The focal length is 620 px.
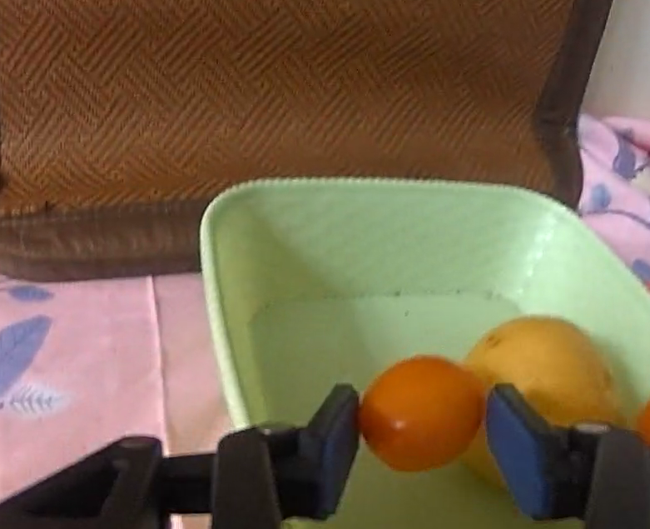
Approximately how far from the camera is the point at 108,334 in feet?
0.772

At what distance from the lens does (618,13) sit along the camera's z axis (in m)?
0.364

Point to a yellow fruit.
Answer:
(544, 358)

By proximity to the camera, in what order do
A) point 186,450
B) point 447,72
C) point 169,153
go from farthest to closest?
point 447,72
point 169,153
point 186,450

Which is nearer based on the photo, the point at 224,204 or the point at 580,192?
the point at 224,204

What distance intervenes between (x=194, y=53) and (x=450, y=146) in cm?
16.1

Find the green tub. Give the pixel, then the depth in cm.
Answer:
[220, 283], 20.3 cm

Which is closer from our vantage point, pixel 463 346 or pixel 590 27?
pixel 463 346

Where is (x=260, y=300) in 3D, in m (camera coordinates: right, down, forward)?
(-0.027, 0.015, 0.255)

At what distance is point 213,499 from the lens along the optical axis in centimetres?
8.1

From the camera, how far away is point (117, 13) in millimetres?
273

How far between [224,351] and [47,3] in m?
0.202

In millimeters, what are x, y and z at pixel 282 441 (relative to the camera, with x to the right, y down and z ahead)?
(-8, 32, 110)

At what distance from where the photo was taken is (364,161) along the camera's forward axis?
1.139 ft

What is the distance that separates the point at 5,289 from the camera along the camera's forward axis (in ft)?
0.804

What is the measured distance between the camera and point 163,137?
31.4cm

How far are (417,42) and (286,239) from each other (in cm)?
14.7

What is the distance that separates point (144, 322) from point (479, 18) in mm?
234

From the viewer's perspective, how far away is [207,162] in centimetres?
31.6
